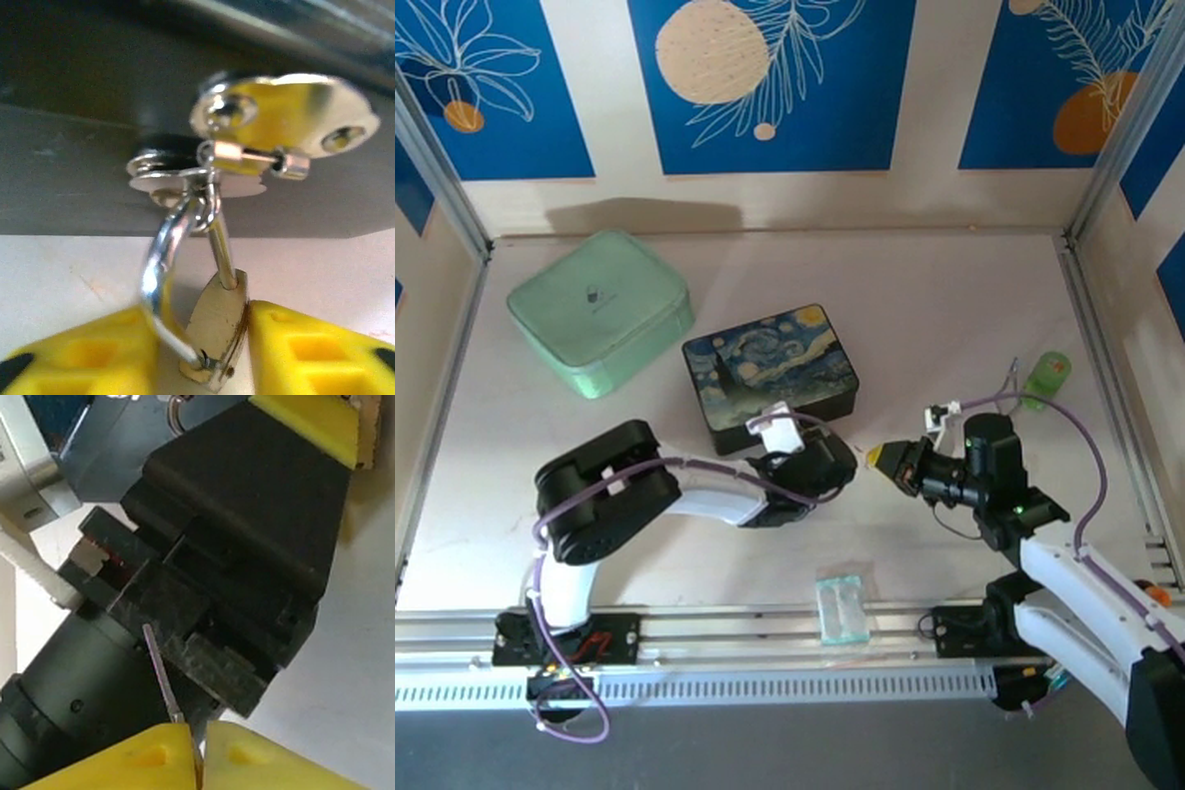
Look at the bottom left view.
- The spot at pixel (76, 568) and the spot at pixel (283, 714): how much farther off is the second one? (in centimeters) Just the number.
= 10.9
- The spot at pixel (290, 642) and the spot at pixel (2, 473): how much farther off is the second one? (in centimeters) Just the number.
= 2.7
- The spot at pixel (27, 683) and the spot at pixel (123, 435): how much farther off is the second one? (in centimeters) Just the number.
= 6.1
